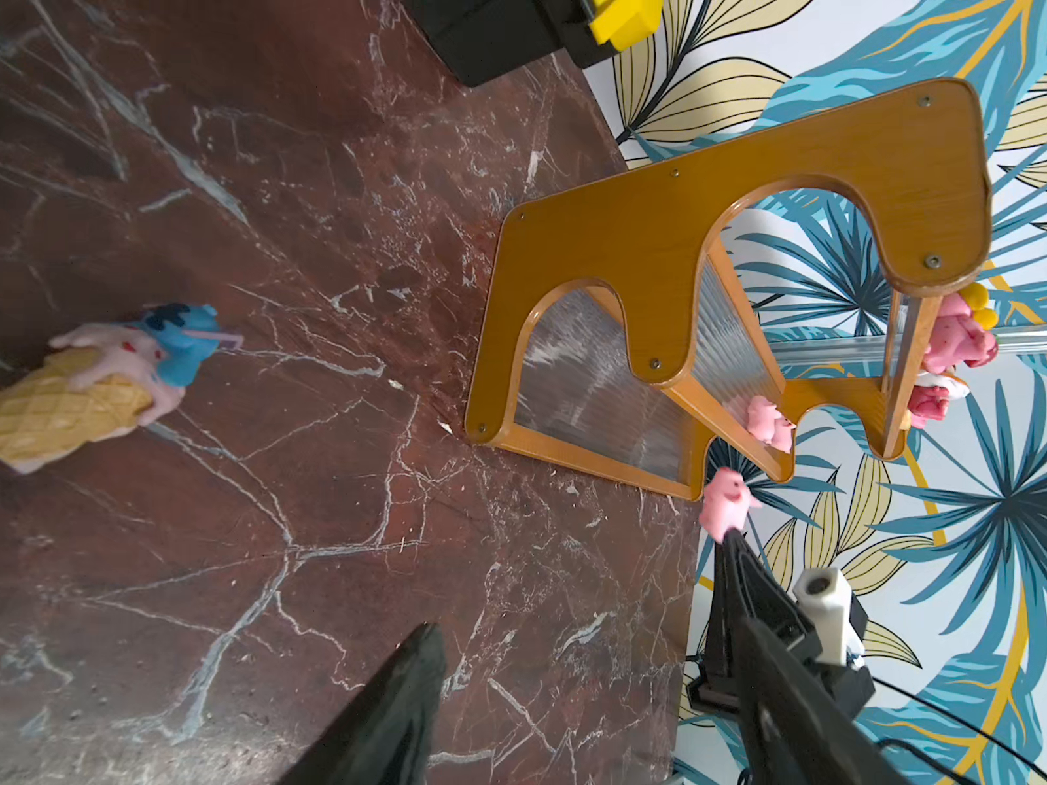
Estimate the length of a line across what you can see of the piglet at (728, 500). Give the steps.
Actual span ≈ 4.1 cm
Edge pixels: (707, 530), (744, 481)
Span in pixels = √((744 - 707)² + (530 - 481)²) = 61 px
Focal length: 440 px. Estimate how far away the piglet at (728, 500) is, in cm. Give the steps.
Distance from the camera = focal length × actual span / span in pixels = 440 × 4.1 / 61 = 29.6 cm
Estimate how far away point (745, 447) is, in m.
0.451
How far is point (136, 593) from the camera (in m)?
0.185
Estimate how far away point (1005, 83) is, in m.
0.446
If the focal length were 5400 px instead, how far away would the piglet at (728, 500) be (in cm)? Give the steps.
Distance from the camera = focal length × actual span / span in pixels = 5400 × 4.1 / 61 = 363.0 cm
